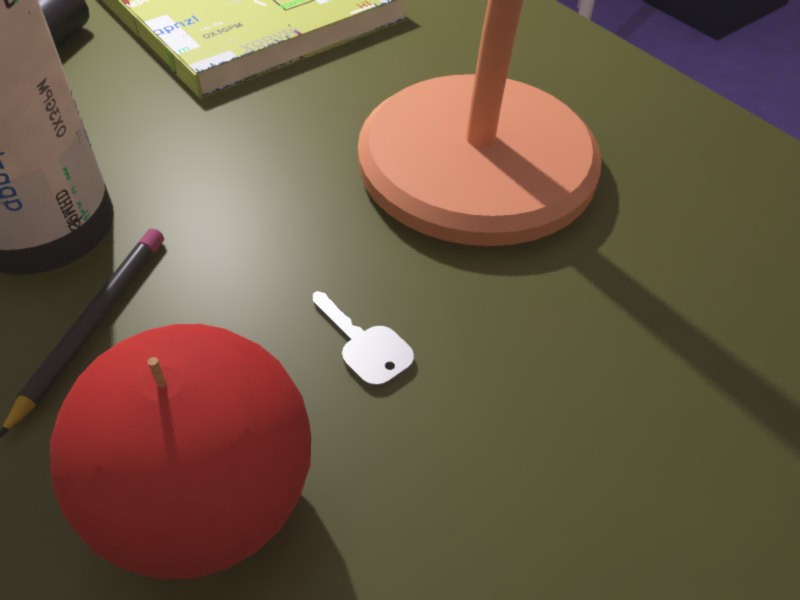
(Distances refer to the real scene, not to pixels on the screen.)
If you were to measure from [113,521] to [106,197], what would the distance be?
0.579 feet

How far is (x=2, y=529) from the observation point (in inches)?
9.33

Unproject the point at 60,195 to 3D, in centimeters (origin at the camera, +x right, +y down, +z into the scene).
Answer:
(-13.3, -4.1, 28.9)

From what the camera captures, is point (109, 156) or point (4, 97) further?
point (109, 156)

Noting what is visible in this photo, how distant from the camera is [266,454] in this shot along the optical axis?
0.20 meters

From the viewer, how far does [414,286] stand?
308 mm

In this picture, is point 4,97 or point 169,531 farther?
point 4,97

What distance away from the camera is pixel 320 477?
0.826 feet

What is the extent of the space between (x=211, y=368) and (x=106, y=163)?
0.20m

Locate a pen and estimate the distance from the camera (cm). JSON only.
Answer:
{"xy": [82, 329], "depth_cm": 28.0}

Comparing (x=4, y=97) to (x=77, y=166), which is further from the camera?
(x=77, y=166)

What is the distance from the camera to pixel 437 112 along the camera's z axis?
0.36 m

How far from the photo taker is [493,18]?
11.49 inches

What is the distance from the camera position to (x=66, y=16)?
404 mm

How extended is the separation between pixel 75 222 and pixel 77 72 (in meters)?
0.14

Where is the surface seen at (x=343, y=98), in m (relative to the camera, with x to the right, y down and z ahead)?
(-0.030, -0.107, 0.391)

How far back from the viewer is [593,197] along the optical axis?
0.35 metres

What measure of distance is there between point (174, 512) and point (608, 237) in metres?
0.22
